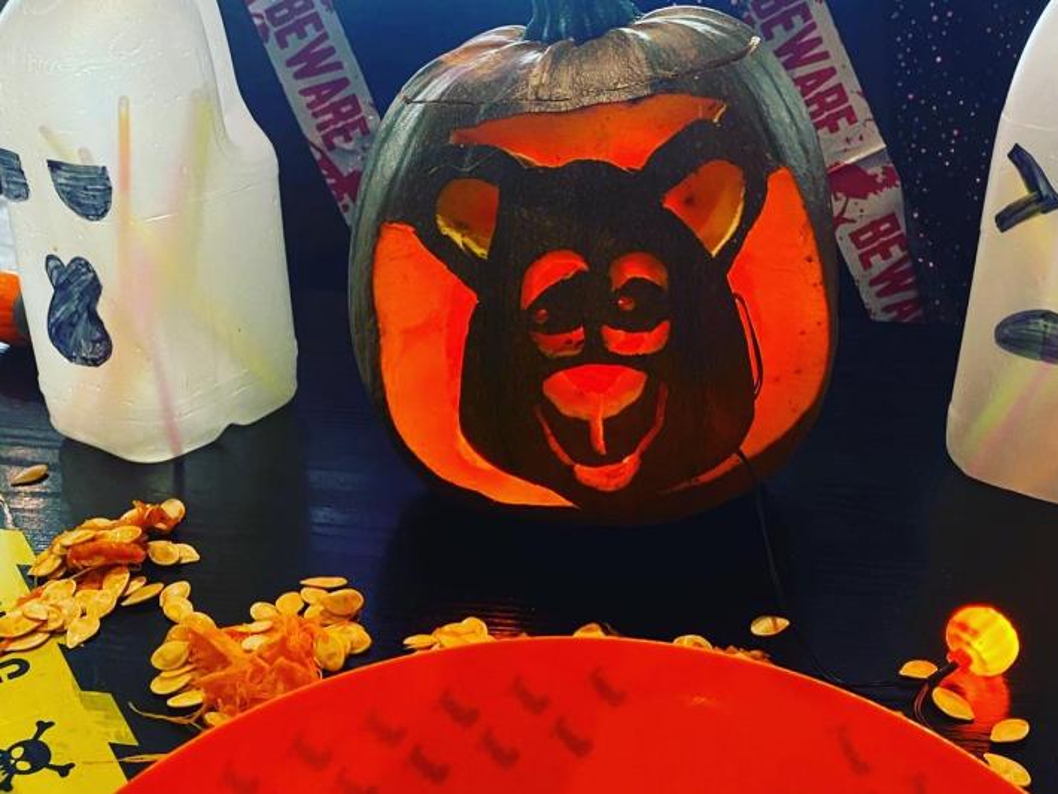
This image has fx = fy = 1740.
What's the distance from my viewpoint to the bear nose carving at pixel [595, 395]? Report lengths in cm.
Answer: 88.3 centimeters
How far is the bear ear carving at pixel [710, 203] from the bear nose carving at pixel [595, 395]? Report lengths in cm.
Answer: 11.3 centimeters
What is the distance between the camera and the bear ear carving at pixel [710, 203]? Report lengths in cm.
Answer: 87.1 centimeters
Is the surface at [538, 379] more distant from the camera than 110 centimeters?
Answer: No
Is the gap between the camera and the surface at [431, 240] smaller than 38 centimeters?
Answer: No
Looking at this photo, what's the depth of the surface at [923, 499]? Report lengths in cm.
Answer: 95.4 centimeters
